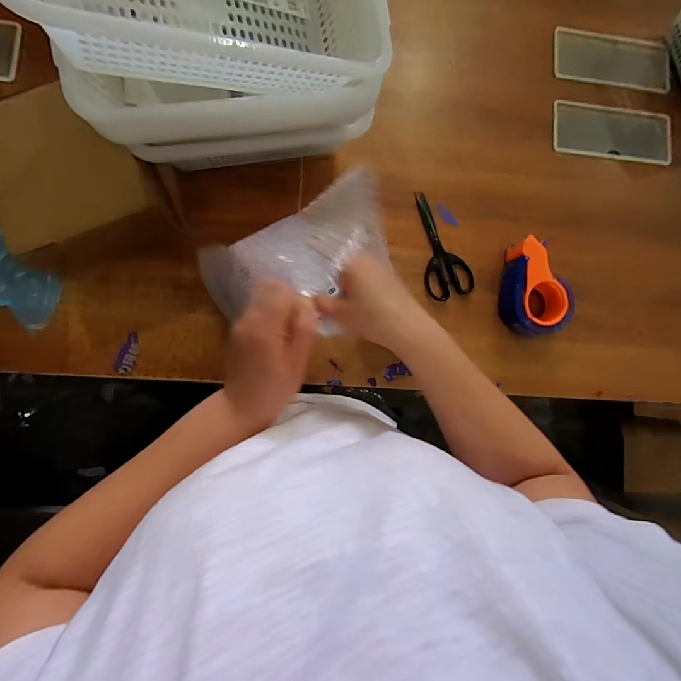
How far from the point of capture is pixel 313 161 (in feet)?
2.20

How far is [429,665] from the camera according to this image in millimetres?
155

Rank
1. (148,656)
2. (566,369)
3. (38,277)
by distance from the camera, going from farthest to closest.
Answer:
(566,369), (38,277), (148,656)

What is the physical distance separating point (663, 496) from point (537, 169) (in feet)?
4.22

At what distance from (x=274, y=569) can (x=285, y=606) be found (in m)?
0.02

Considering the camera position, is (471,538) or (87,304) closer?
(471,538)

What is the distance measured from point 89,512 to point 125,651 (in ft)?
0.52

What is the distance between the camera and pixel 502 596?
17.4 cm

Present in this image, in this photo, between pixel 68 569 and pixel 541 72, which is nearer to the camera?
pixel 68 569

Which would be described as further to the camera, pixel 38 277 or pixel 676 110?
pixel 676 110

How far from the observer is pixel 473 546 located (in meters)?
0.19

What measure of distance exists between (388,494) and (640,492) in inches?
61.69

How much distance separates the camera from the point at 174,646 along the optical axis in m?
0.16

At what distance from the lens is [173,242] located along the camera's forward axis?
0.61 meters

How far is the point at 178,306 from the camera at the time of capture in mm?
615

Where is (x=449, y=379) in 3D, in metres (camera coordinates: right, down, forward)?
(0.103, 0.037, 0.355)

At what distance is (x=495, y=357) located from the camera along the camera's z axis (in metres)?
0.69

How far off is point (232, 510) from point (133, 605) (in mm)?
59

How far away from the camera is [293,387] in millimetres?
312

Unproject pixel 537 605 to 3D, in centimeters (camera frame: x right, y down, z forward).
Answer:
(9.3, 12.5, 17.7)

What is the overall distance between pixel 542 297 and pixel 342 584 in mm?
645

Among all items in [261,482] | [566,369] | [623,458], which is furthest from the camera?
[623,458]

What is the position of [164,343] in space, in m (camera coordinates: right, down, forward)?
(-0.286, 0.005, 0.608)
